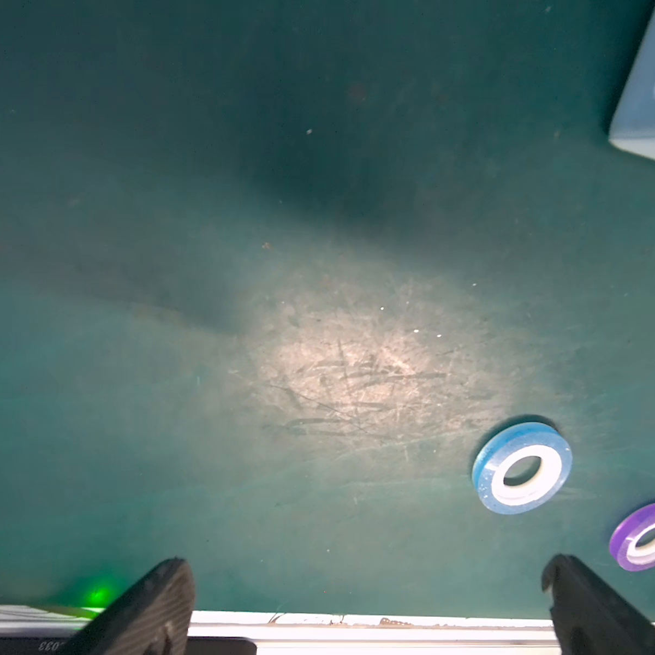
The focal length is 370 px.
Looking at the image, how far left or right of the fingertips is the blue tape roll at pixel 526,440?
Options: 7.9 centimetres left | 7.9 centimetres right
7.9 centimetres right
Tool tip moves 20 centimetres along its heading. Still short of the blue tape roll at pixel 526,440 afterwards?
Options: Yes | No
No
